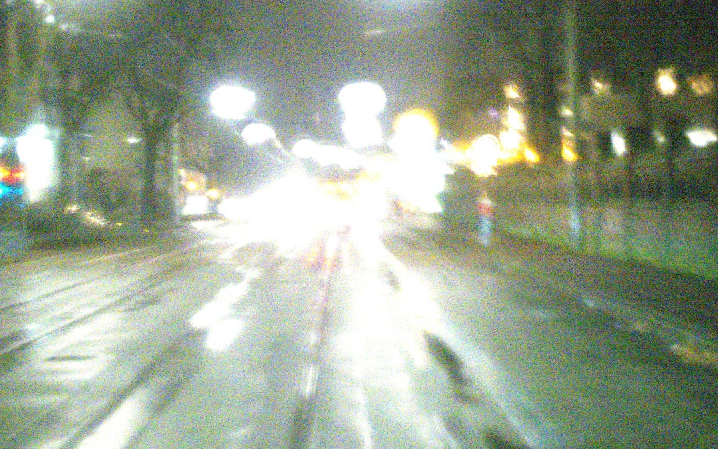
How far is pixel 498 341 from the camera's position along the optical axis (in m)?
14.5

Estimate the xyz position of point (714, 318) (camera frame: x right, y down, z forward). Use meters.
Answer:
(4.13, 1.08, 15.99)

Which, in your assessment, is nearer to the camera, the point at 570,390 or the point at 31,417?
the point at 31,417

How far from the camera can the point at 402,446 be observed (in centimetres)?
848

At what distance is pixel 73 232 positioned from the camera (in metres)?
48.3

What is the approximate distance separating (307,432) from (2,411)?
2276 millimetres

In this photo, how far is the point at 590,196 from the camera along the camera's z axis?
1394 inches

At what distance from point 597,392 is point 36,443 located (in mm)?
4520

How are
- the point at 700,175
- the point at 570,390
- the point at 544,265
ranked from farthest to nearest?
the point at 544,265, the point at 700,175, the point at 570,390

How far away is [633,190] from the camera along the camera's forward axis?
1211 inches

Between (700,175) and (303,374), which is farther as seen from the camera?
(700,175)

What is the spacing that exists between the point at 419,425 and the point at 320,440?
2.65 ft

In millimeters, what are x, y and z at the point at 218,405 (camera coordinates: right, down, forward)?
(-1013, 1293, 9862)

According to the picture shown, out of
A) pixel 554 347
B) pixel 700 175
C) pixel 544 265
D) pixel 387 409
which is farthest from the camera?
pixel 544 265

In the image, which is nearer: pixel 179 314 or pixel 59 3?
pixel 179 314

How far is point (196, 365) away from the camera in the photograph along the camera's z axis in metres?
12.2

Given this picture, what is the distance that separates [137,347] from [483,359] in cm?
348

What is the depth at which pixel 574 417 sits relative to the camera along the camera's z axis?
31.4ft

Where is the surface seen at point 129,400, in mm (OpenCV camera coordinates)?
(-1727, 1315, 10321)

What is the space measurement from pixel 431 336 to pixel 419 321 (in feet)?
6.31

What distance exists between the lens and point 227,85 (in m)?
66.7

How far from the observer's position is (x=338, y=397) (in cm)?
1040

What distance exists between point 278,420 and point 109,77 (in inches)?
1609
